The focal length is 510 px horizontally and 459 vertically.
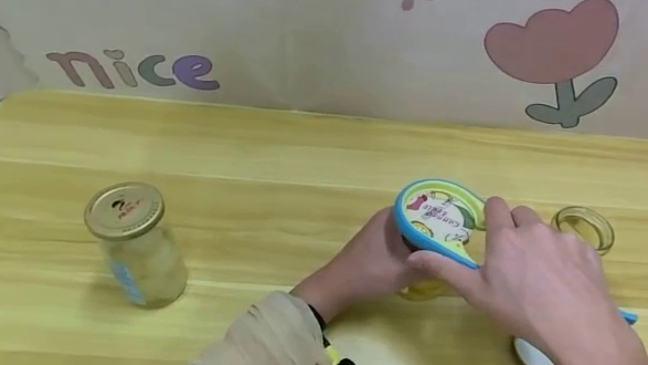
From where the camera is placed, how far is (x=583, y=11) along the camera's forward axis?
1.673 feet

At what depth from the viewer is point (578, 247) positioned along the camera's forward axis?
36.3cm

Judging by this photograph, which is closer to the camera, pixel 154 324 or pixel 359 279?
pixel 359 279

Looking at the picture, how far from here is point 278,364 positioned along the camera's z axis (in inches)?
16.08

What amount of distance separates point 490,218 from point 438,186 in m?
0.07

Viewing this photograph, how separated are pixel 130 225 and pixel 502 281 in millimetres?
272

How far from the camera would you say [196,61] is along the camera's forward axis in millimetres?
622

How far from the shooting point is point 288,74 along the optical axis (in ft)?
2.05

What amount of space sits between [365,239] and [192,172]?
24.7 cm

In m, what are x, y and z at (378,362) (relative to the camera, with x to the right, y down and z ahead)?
(0.050, 0.178, 0.484)

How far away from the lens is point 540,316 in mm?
333

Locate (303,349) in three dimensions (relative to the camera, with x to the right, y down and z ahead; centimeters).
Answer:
(-1.4, 14.0, 41.6)

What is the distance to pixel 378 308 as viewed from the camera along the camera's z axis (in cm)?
51.1

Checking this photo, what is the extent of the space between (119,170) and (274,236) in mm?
207

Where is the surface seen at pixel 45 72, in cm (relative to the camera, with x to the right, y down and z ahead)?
(-34.7, -15.4, 66.0)

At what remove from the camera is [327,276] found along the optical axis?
464 mm

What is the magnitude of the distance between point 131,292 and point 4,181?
245 mm

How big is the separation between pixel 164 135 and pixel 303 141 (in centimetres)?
17.1

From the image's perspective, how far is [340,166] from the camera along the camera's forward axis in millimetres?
615
